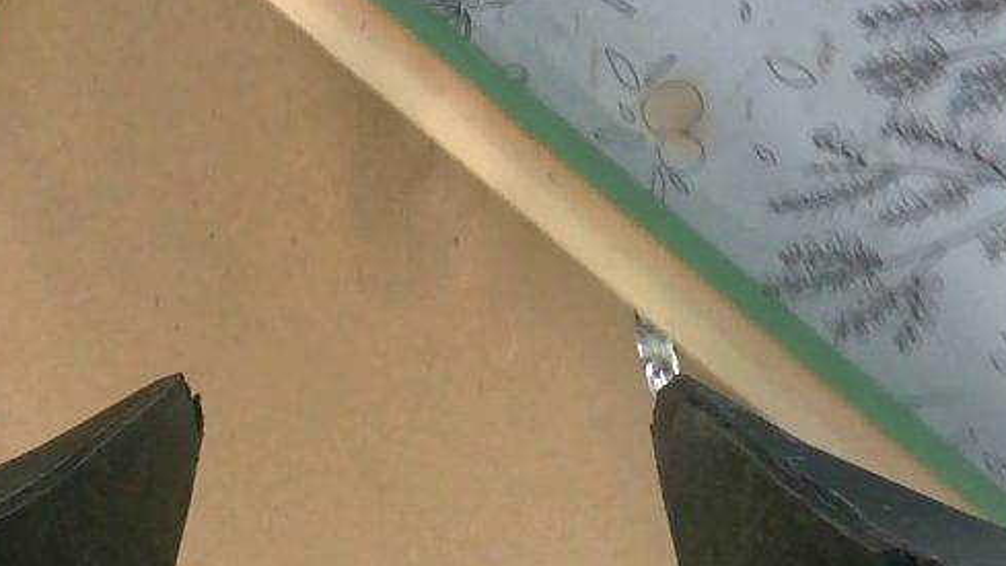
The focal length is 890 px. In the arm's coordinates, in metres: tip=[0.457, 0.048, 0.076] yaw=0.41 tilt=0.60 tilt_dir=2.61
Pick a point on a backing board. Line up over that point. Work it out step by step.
Backing board: pixel (369, 313)
Spot straight below the gripper: (525, 266)
Error right in the image ≈ -0.039 m
Error up in the image ≈ -0.018 m
Image right, in the arm's axes = (cos(yaw), sin(yaw)) = (cos(0.41), sin(0.41)) = (0.917, 0.399)
Image up, in the arm's axes = (-sin(yaw), cos(yaw)) = (-0.399, 0.917)
Move = error right × image right + error up × image up = -0.039 × (0.917, 0.399) + (-0.018) × (-0.399, 0.917) = (-0.029, -0.032) m
Target = tip + move = (0.457, 0.048) + (-0.029, -0.032) = (0.428, 0.016) m
Distance to move = √((-0.029)² + (-0.032)²) = 0.043 m
Lined up to begin with (within 0.02 m)? 0.043 ≥ 0.02, so no
